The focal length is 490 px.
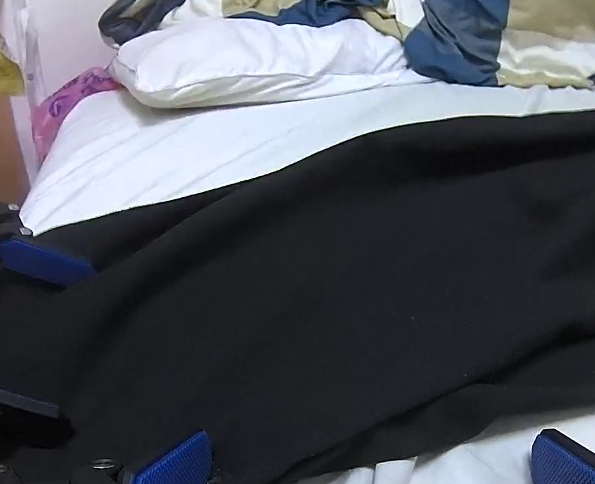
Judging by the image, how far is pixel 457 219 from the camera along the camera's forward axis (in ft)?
0.805

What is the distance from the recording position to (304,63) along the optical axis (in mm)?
623

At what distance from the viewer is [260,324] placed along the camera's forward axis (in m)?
0.199

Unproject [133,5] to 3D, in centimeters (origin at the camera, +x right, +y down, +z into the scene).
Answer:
(-30.2, -42.8, 79.8)

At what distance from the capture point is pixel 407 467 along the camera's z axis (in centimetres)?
13.9

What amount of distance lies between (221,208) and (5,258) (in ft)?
0.380

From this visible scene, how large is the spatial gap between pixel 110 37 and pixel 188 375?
839 mm

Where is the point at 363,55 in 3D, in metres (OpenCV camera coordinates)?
(0.085, -0.267, 0.677)

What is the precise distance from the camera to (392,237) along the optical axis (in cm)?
23.5

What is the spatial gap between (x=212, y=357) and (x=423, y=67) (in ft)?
2.043

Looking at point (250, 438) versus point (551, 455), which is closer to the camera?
point (551, 455)

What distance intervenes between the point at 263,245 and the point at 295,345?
0.065 m

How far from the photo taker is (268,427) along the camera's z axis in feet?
0.528

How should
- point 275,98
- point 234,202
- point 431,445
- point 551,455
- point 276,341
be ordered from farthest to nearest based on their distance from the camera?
point 275,98 → point 234,202 → point 276,341 → point 431,445 → point 551,455

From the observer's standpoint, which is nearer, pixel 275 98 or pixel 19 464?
pixel 19 464

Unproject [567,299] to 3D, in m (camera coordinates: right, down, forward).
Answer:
(0.104, 0.020, 0.175)

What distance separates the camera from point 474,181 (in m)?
0.284

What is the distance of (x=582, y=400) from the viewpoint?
0.150m

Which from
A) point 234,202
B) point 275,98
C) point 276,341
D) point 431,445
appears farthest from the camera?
point 275,98

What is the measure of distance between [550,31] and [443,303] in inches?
27.76

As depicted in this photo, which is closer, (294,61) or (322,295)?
(322,295)

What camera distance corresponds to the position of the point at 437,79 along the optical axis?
0.692 m

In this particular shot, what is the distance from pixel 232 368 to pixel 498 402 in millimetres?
98
